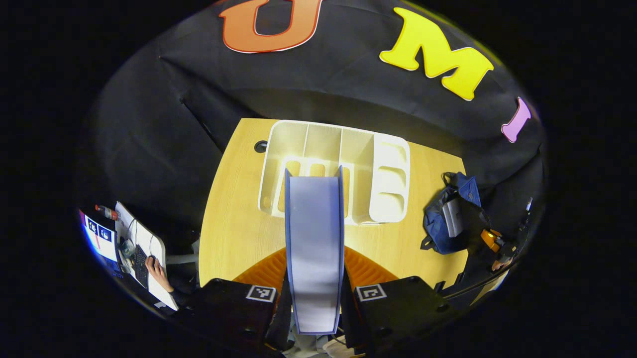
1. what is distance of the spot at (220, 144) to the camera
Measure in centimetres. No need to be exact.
72 centimetres
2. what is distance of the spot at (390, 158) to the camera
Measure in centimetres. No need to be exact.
35 centimetres
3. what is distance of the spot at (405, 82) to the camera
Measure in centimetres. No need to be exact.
31 centimetres
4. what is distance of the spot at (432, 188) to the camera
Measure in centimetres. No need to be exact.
54 centimetres
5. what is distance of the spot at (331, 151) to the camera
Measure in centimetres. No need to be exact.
44 centimetres
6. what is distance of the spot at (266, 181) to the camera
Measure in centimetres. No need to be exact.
34 centimetres
